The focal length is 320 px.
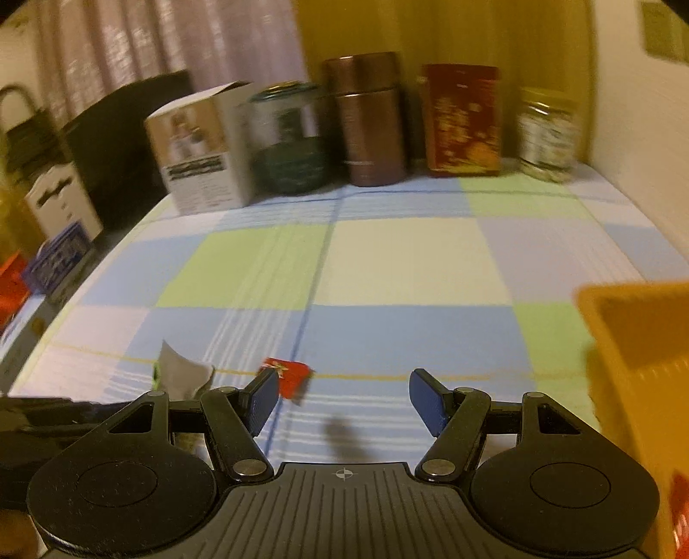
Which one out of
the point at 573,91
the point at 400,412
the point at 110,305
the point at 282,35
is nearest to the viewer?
the point at 400,412

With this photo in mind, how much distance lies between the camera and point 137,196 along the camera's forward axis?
66.7cm

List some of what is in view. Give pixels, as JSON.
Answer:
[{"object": "orange tray", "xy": [633, 339]}]

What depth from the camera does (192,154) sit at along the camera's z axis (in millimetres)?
401

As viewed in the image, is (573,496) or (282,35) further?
(282,35)

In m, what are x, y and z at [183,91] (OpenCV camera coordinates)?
(-0.436, -0.566, 0.668)

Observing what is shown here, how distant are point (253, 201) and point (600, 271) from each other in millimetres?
464

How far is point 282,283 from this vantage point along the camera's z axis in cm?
30.4

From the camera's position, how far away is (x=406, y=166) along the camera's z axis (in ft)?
1.424

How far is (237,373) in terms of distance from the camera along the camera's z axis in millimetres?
229

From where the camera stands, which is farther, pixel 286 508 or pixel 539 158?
pixel 539 158

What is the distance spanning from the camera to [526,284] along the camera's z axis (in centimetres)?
24.9

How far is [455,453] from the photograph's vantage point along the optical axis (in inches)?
2.45

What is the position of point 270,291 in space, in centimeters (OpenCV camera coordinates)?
(-6.8, -0.7, 29.9)

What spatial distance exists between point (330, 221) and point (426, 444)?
28.3 cm

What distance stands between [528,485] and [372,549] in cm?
3.3

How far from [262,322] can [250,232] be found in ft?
0.556

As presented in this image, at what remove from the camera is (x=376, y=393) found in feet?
0.658
